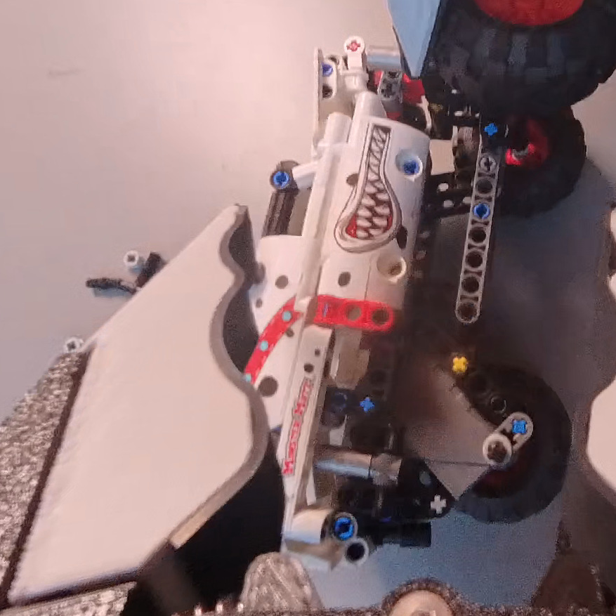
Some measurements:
[INFO] farthest of the spot at [392, 561] and the spot at [15, 24]: The spot at [15, 24].
[INFO] the spot at [580, 271] distance from viewpoint: 0.220 m.
[INFO] the spot at [15, 24] / the spot at [364, 65] distance: 0.252 m.
[INFO] camera depth of the spot at [364, 65]: 0.183 m.
[INFO] the spot at [485, 142] z-depth: 0.167 m.
[INFO] more distant of the spot at [312, 266] / the spot at [185, 332]: The spot at [312, 266].
